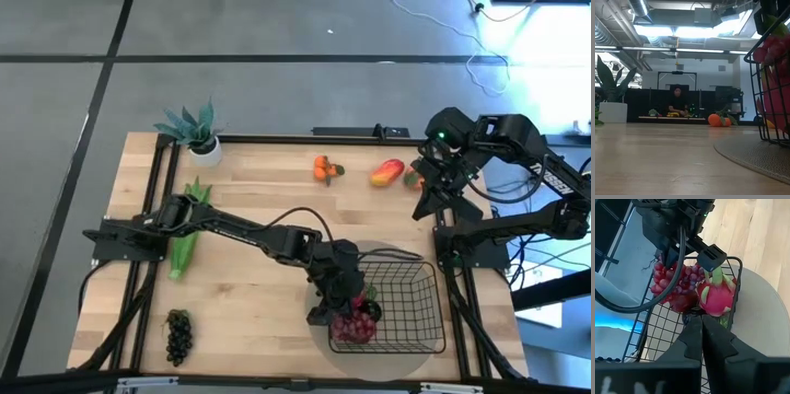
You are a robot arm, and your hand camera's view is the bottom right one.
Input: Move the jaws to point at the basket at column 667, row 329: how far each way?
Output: Left by 5.5 centimeters; down by 21.3 centimeters
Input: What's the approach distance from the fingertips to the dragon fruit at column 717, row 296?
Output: 24.4 centimeters
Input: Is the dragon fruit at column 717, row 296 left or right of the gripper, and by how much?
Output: Right by 6.0 centimeters
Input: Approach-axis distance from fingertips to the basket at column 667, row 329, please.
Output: 34.6 centimeters
